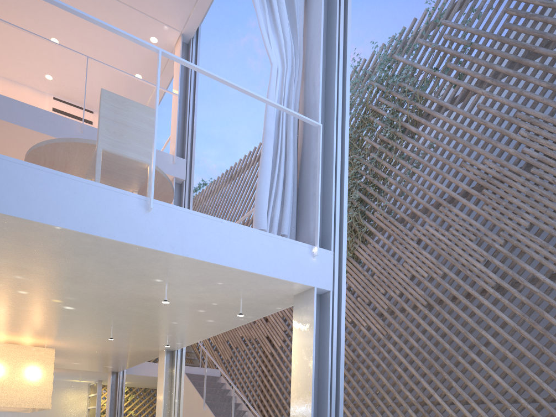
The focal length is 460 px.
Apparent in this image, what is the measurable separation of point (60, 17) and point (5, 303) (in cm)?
276

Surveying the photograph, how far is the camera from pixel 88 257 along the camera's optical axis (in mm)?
1616

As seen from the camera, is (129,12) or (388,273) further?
(129,12)

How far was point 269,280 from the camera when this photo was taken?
1.76m

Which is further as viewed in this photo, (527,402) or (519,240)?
(519,240)

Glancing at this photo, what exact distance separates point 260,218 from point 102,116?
2.07 feet

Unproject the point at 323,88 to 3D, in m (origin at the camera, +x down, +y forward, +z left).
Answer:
(-0.47, 2.31, -0.20)

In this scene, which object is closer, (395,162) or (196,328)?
(196,328)

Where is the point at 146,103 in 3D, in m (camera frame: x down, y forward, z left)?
(-0.93, 5.08, 1.26)

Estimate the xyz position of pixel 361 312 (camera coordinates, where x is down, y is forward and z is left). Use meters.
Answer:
(0.85, 3.97, -0.73)

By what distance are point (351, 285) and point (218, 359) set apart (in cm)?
234

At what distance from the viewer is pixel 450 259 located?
11.4ft

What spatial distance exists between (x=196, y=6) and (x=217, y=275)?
293 cm

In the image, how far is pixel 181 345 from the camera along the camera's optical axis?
10.2ft

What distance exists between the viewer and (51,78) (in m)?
4.84

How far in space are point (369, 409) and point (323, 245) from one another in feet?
13.4

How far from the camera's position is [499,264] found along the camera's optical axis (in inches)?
124

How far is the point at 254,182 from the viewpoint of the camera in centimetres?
621

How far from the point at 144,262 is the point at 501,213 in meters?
2.64

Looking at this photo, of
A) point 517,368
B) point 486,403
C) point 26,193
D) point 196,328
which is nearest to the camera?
point 26,193

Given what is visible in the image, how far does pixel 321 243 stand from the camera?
2007 millimetres

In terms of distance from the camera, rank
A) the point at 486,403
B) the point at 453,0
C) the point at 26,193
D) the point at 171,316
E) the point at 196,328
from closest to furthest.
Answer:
the point at 26,193 → the point at 171,316 → the point at 196,328 → the point at 486,403 → the point at 453,0

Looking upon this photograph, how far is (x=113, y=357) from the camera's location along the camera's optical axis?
12.2 feet
